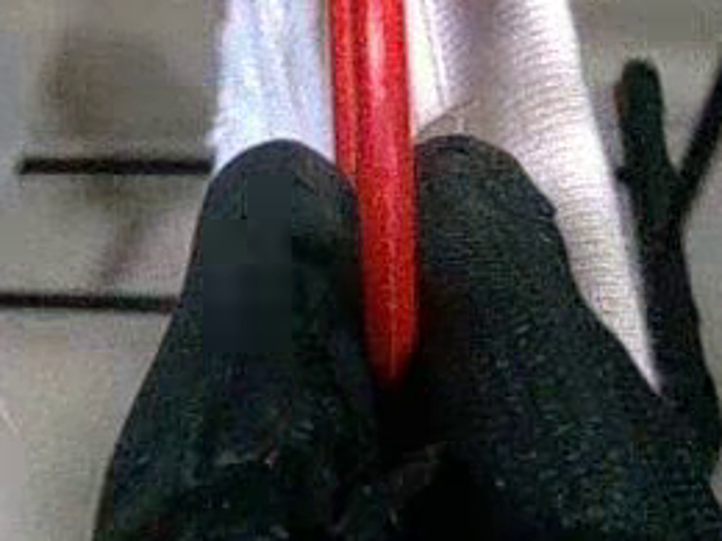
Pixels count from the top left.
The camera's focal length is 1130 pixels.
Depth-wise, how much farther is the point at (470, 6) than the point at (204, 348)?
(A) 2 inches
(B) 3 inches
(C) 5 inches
(A)
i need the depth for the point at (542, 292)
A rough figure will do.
3 inches
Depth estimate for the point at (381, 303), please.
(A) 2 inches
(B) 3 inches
(B)
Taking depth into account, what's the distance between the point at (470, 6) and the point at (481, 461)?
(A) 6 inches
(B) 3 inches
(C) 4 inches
(B)
